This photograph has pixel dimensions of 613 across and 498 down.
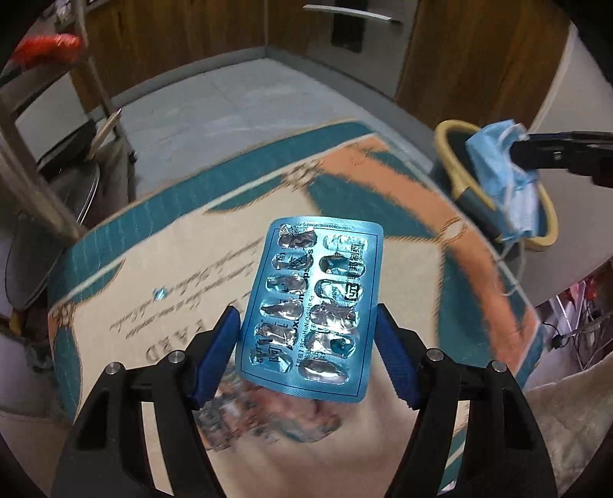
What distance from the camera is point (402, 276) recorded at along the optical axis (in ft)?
0.638

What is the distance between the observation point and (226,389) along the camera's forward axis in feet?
0.470

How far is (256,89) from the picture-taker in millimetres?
852

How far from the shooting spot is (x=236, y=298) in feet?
0.595

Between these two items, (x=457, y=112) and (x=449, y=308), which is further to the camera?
(x=457, y=112)

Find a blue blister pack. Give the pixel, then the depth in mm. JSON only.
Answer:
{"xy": [312, 307], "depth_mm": 112}

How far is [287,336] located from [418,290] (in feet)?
0.441

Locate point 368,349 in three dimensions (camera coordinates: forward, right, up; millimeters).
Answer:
(99, 30, -45)

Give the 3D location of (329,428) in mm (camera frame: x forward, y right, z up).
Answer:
(133, 18, -126)

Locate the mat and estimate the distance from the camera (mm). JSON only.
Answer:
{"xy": [238, 245], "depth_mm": 204}

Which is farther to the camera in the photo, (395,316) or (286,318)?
(395,316)

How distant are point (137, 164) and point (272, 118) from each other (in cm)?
48.8

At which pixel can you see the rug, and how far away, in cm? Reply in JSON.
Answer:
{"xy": [383, 207], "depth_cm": 23.0}

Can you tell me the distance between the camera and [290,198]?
231 mm

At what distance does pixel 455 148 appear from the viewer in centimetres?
33.0

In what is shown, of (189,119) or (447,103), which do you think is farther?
(189,119)

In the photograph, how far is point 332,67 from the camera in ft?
2.557

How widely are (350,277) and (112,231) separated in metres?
0.253

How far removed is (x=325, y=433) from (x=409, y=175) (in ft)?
0.904

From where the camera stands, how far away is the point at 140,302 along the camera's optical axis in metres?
0.171
